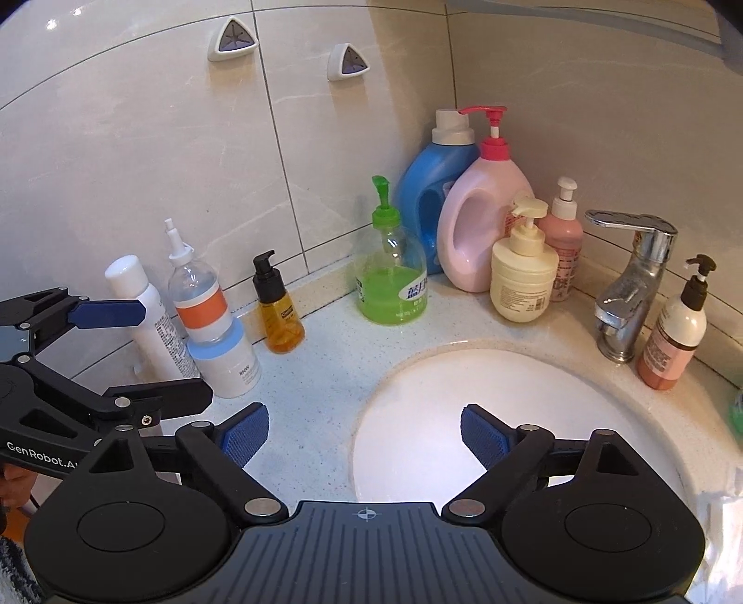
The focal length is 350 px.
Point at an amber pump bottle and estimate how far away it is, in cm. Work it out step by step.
Location: (284, 332)
Endpoints: (259, 305), (290, 299)
Size in the image = √((290 − 259)² + (305 − 299)²) = 32 px
Actual size ≈ 3.4 cm
Distance from the camera = focal length × actual size ÷ size in the image = 350 × 3.4 ÷ 32 = 37.2 cm
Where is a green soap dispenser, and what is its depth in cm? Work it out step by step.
Location: (388, 259)
Endpoints: (381, 176), (395, 324)
Size in the image = √((395 − 381)² + (324 − 176)²) = 149 px
Actual size ≈ 16.7 cm
Distance from the camera = focal length × actual size ÷ size in the image = 350 × 16.7 ÷ 149 = 39.2 cm
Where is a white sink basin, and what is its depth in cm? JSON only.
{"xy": [411, 454], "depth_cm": 30.8}
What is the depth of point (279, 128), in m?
0.32
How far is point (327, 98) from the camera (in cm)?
33.1
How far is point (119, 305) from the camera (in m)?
0.19
